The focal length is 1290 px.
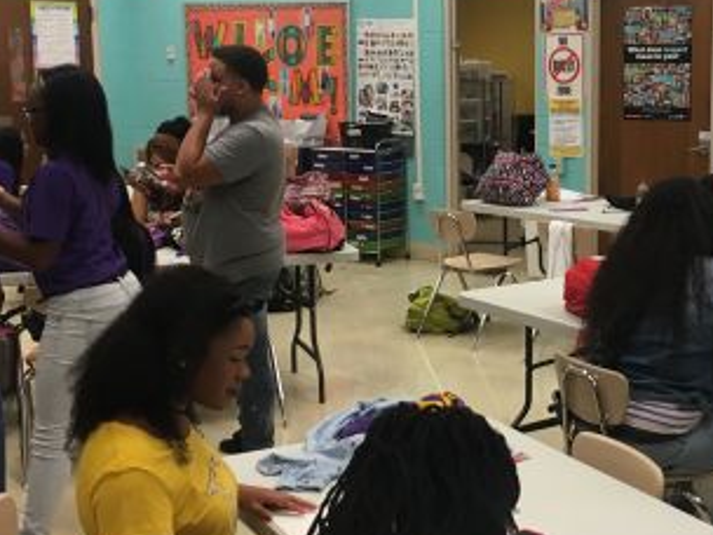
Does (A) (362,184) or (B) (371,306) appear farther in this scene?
(A) (362,184)

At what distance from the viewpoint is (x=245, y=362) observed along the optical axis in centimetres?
223

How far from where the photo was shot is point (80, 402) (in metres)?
2.12

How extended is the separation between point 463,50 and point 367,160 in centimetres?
293

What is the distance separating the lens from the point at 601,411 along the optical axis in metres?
3.50

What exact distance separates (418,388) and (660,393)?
8.72 feet

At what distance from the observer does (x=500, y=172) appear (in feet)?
24.2

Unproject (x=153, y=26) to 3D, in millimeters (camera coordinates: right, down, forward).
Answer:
(-1719, -2048, 11366)

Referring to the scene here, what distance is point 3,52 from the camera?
10.6m

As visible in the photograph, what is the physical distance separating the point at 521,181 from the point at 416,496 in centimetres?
591

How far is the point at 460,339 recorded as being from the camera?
7088 millimetres

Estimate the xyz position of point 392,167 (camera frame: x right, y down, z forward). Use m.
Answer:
(0.28, -0.75, 9.78)

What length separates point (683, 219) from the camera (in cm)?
338

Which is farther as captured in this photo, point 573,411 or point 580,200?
point 580,200

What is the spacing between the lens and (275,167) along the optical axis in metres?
4.43

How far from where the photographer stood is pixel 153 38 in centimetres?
1139

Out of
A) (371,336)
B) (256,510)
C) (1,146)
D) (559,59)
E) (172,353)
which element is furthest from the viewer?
(559,59)

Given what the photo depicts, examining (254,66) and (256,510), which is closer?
(256,510)

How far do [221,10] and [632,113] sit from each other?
12.3 feet

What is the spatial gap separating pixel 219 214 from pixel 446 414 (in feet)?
9.52

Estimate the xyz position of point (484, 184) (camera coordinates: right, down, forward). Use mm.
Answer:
(733, -477, 7407)

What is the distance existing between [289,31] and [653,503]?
8350 mm

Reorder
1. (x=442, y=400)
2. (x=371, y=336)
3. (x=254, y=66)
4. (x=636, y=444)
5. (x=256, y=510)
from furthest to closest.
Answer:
(x=371, y=336) > (x=254, y=66) > (x=636, y=444) > (x=256, y=510) > (x=442, y=400)
